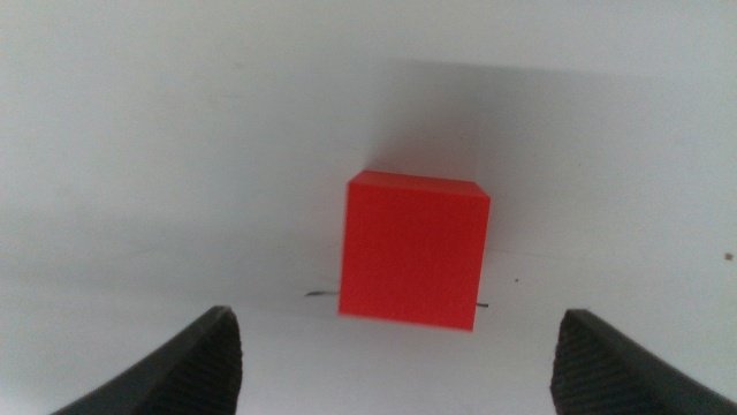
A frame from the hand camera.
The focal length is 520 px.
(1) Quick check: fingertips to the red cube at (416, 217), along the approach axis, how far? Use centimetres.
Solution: Around 5.8 centimetres to go.
